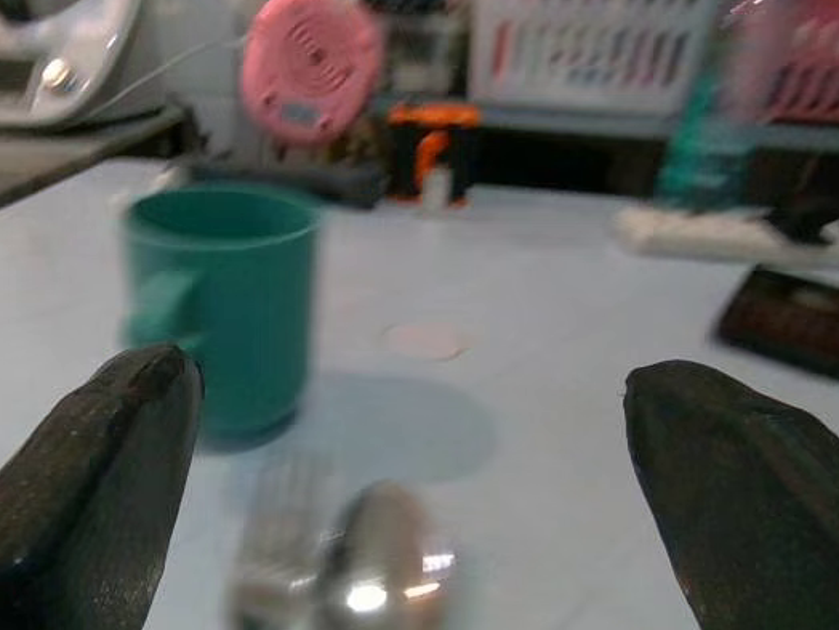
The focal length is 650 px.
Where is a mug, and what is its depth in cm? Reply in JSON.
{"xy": [191, 282], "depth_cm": 22.0}
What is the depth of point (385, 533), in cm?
21.3
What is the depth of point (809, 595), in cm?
6.3
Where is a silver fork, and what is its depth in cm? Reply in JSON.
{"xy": [272, 576], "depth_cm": 22.0}
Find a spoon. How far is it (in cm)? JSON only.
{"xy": [383, 581], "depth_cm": 20.0}
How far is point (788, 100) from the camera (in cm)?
65.0
